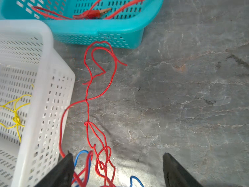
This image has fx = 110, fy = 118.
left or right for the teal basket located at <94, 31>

left

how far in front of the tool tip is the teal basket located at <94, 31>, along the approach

7.9 centimeters

